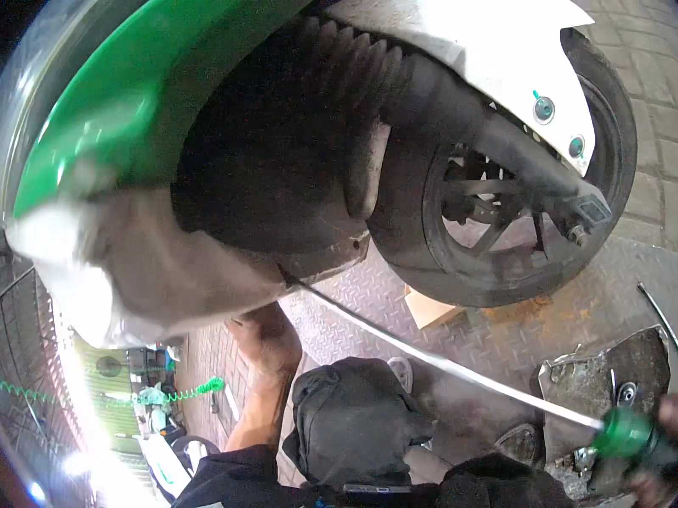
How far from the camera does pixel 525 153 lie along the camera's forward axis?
0.469ft

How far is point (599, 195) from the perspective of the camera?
156 millimetres

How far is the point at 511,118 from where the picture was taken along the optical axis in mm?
130

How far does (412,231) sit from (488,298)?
198 mm

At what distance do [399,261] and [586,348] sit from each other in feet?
1.334

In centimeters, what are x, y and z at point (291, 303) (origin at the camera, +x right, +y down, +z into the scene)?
(-20.2, 20.7, 107.4)

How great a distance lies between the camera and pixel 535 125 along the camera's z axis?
11.9 cm

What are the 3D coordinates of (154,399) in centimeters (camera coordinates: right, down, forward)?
(-473.7, 361.0, 454.5)

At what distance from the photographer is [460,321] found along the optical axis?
1.706ft

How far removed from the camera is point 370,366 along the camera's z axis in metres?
0.249

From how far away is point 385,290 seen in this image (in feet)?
2.317

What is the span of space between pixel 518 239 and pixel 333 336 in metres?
0.630

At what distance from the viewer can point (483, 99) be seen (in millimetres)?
126

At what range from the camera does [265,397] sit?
280 millimetres

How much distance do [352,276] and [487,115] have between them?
708 millimetres

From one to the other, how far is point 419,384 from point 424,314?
0.653 feet

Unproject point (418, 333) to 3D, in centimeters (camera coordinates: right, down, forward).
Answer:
(19.0, 19.6, 59.4)
